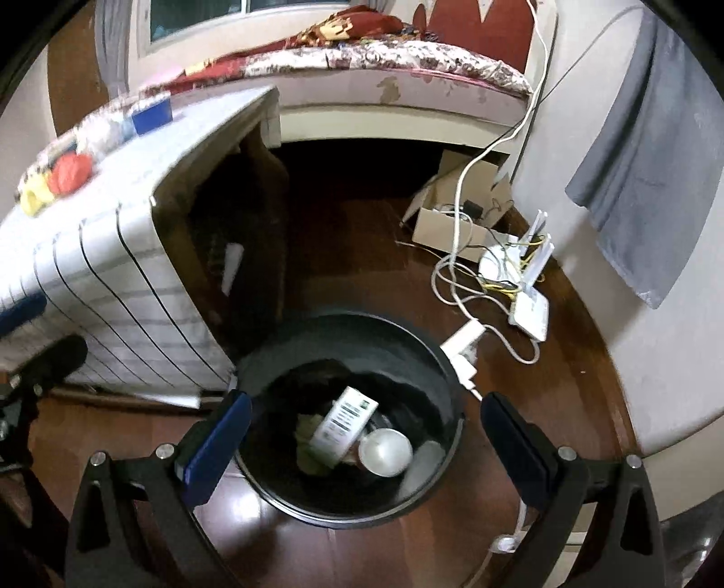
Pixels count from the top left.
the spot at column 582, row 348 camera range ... 55.7 centimetres
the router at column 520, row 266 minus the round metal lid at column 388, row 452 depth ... 39.3 centimetres
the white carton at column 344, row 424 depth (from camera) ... 39.5 centimetres
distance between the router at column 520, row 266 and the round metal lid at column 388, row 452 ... 65.1 centimetres
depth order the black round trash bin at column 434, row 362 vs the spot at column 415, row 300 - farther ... The spot at column 415, row 300
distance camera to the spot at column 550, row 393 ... 50.7 centimetres
